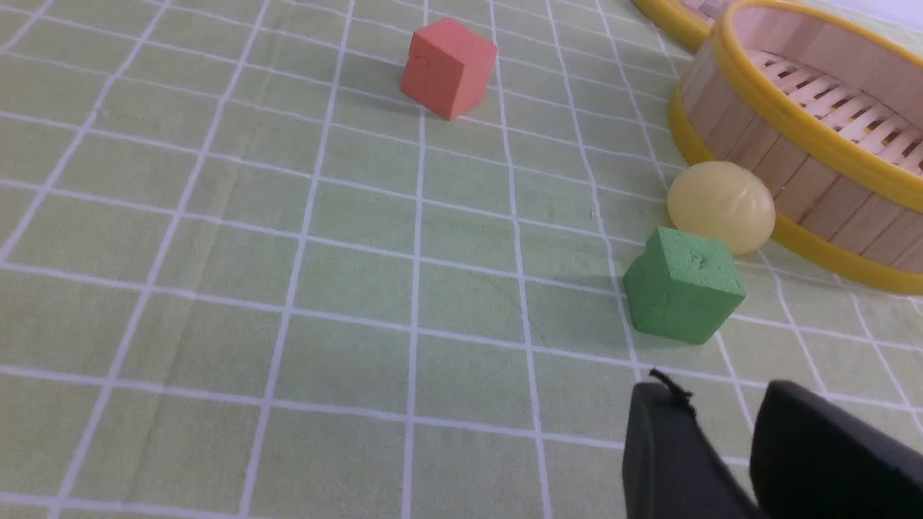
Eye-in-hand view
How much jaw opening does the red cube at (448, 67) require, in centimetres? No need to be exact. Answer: 5 centimetres
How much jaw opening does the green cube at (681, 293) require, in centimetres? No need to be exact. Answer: 5 centimetres
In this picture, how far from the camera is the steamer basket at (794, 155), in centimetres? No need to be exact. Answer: 34 centimetres
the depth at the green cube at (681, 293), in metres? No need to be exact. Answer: 0.27 metres
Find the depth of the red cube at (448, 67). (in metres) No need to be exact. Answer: 0.33 metres
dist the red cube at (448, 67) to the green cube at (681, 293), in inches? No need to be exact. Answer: 6 inches
